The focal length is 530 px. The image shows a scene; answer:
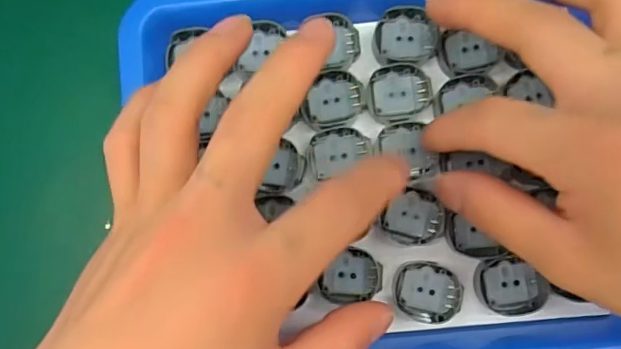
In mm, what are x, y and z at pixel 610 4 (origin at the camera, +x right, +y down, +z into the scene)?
(101, -57, 180)

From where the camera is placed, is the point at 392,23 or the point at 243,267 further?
the point at 392,23

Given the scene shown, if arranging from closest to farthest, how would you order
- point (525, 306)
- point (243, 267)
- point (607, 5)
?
point (243, 267) < point (607, 5) < point (525, 306)

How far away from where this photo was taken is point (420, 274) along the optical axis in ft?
0.753

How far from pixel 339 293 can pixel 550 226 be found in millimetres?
92

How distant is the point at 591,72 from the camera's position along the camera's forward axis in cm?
17.1

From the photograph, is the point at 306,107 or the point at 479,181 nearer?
the point at 479,181

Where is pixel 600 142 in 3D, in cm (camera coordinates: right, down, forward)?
(8.3, -0.9, 15.2)

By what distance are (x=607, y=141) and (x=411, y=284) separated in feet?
0.344

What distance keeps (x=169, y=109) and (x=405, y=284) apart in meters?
0.125

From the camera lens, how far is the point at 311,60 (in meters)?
0.182

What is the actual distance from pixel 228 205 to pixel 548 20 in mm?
124

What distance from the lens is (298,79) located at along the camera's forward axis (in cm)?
17.9

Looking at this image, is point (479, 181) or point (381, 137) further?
point (381, 137)

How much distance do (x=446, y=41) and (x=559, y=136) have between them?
9.5cm

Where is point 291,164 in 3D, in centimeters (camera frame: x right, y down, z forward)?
(-0.9, -0.5, 23.6)

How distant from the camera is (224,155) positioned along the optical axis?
16.4 cm

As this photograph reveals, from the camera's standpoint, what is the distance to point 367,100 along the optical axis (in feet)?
0.781

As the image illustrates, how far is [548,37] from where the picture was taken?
7.04 inches

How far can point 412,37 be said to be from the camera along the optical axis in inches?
9.43

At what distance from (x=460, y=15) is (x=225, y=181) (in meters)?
0.111

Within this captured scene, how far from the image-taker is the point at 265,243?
0.511ft

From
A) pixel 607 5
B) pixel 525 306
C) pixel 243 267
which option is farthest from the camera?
pixel 525 306
